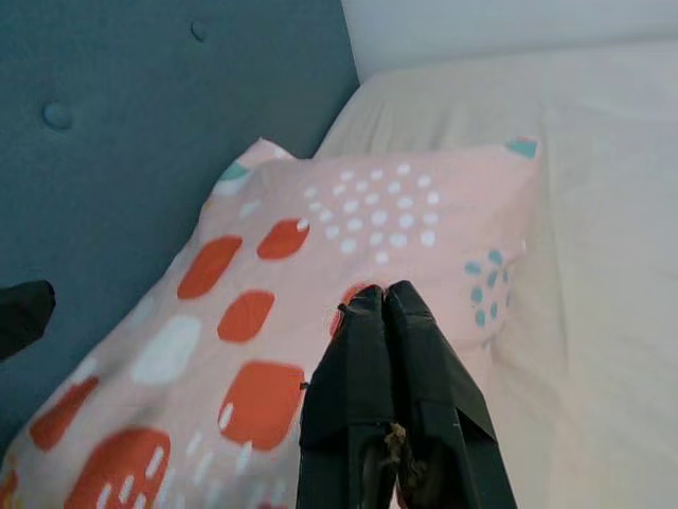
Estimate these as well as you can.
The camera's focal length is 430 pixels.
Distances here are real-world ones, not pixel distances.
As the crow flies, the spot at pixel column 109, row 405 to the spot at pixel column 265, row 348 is 12 cm.
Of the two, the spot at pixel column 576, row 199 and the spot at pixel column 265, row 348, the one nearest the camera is the spot at pixel column 265, row 348.
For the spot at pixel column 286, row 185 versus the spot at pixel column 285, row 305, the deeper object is the spot at pixel column 286, row 185.
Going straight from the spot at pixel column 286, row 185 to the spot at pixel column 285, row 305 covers 15 cm.
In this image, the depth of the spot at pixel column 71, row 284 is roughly 37 cm.
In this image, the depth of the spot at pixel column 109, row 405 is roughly 31 cm.
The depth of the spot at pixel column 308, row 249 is 35 cm.
